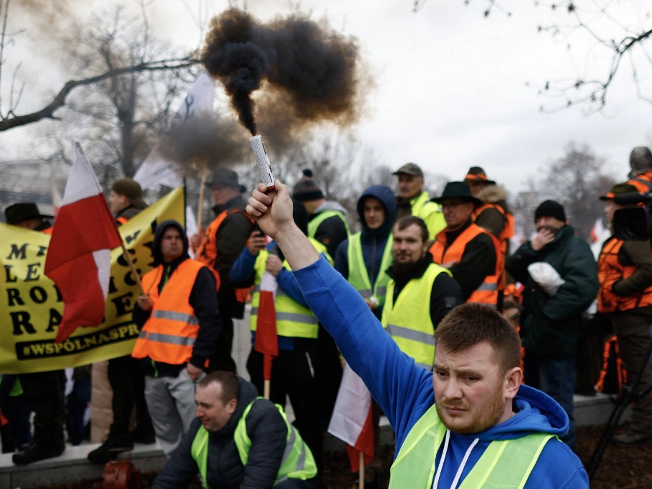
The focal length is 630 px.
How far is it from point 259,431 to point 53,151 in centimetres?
593

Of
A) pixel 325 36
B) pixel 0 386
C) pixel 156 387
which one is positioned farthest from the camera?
pixel 0 386

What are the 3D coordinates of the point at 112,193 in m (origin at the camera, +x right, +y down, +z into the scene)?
(-2.36, -0.57, 6.89)

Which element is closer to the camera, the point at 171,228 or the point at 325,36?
the point at 325,36

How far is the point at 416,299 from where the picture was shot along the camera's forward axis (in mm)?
4450

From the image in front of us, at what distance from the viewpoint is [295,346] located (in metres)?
5.17

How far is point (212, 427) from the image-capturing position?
4.13 metres

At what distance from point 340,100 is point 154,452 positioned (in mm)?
3705

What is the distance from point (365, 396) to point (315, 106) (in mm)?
2311

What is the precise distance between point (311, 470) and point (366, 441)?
0.56 meters

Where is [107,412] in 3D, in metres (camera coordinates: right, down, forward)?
(-2.31, 1.78, 6.59)

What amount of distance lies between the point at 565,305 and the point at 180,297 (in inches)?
126

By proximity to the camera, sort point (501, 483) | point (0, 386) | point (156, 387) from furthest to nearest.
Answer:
point (0, 386), point (156, 387), point (501, 483)

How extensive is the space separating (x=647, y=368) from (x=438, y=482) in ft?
15.8

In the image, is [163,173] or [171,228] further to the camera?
[163,173]

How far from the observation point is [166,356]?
16.8 ft

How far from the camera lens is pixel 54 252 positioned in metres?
5.26

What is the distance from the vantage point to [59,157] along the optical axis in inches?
342

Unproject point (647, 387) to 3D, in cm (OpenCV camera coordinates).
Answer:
(234, 104, 464)

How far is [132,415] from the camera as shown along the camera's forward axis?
634 centimetres

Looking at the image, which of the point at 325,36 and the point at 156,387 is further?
the point at 156,387

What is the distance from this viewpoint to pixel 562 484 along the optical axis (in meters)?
1.79

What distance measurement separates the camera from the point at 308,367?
5.17 meters
